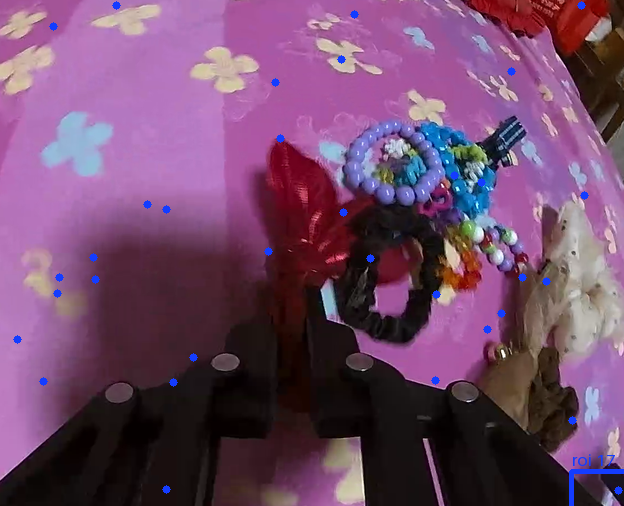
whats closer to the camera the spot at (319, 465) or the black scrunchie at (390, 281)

spot at (319, 465)

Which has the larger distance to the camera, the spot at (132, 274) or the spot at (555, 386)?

spot at (555, 386)

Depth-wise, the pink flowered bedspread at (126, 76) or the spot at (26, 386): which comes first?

spot at (26, 386)

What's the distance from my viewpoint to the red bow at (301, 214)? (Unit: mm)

134

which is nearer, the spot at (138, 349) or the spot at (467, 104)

spot at (138, 349)

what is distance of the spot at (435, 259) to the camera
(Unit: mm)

163

